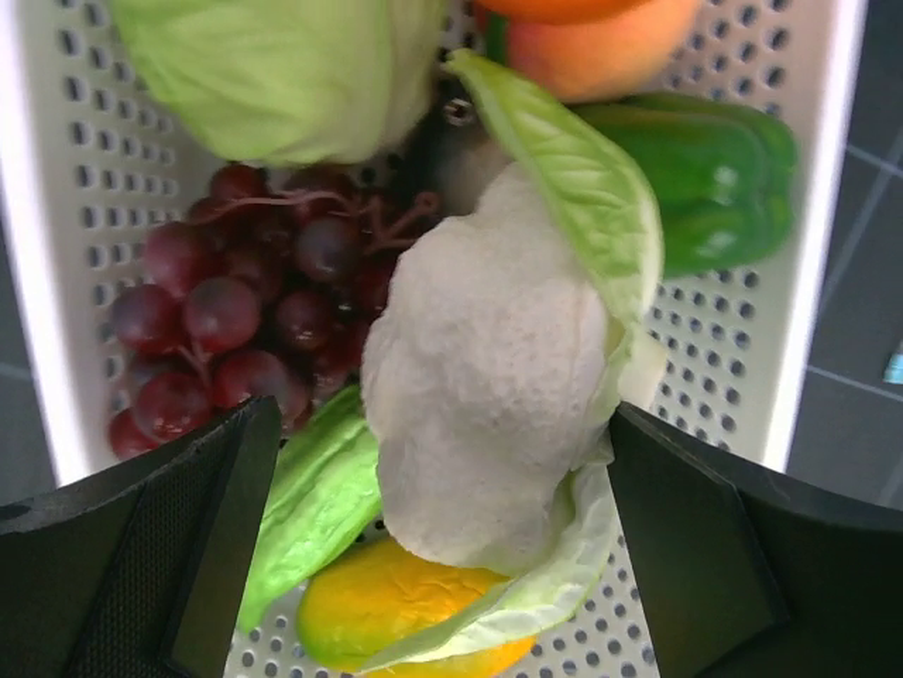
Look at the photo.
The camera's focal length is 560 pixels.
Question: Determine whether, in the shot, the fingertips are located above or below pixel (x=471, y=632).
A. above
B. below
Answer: A.

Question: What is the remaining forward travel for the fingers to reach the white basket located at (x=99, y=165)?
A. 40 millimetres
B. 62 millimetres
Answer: B.

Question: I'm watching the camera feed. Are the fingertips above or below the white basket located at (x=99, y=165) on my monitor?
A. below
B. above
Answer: A.

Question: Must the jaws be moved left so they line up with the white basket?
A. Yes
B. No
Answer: A.

